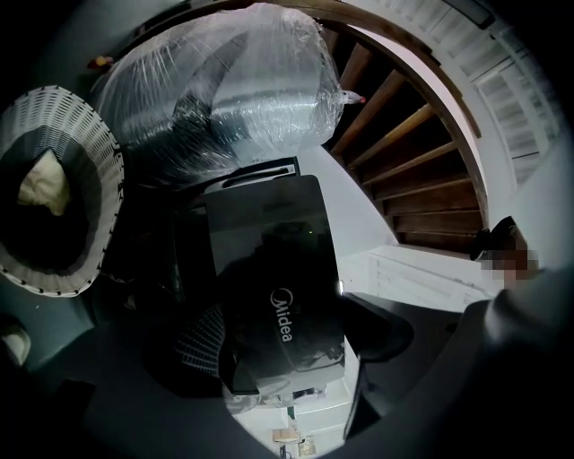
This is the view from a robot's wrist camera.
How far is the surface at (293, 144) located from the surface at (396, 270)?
approximately 237.6 cm
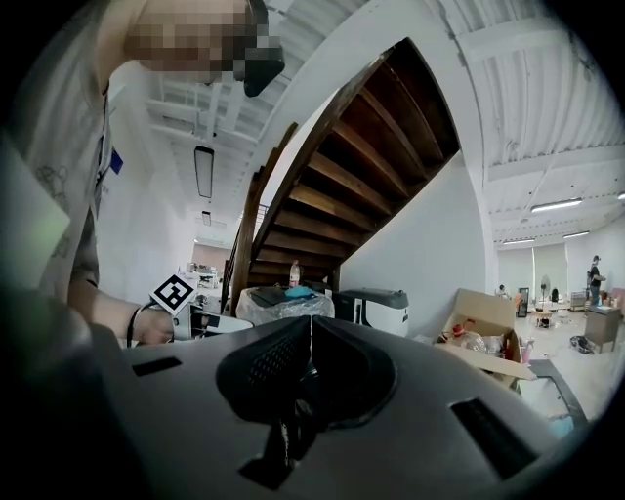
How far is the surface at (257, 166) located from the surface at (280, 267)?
approximately 126.9 cm
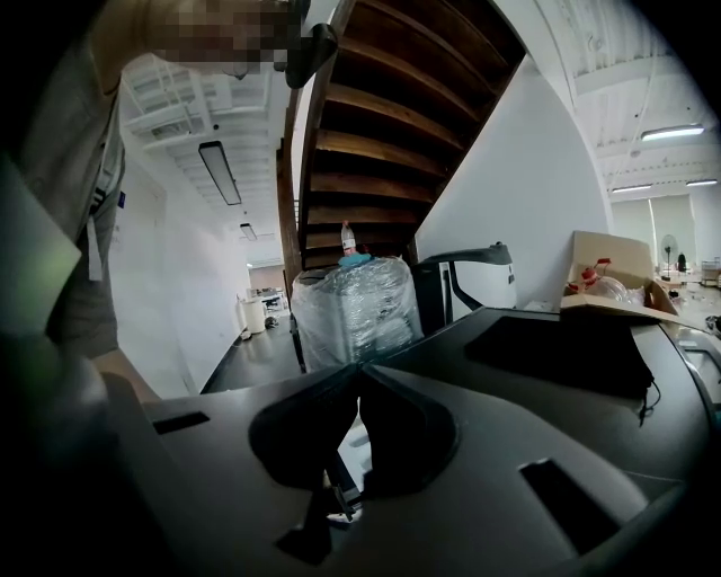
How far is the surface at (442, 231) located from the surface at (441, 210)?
approximately 21.1 cm
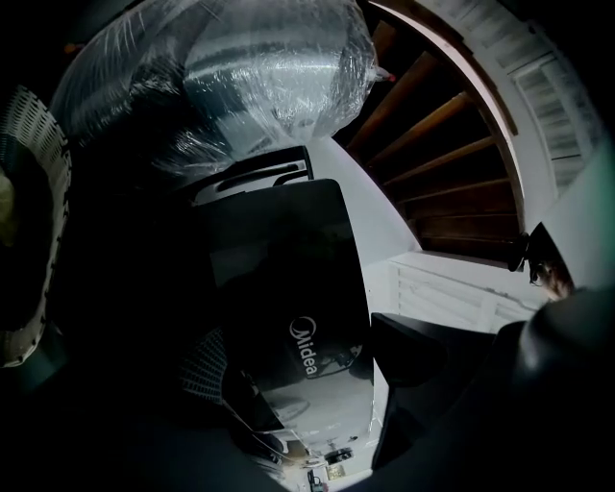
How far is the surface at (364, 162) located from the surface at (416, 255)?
approximately 131.6 cm
